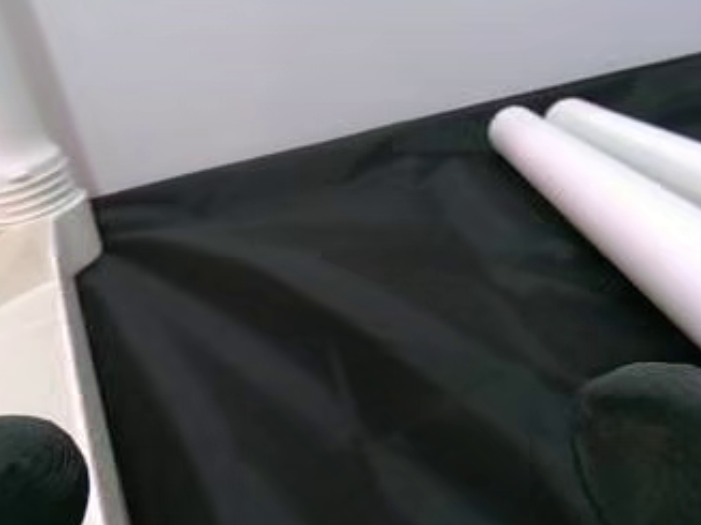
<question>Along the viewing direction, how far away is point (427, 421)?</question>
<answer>Roughly 300 millimetres from the viewpoint.</answer>
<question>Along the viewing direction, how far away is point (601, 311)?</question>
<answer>Roughly 364 millimetres from the viewpoint.</answer>
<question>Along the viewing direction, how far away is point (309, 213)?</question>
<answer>Roughly 541 millimetres from the viewpoint.</answer>
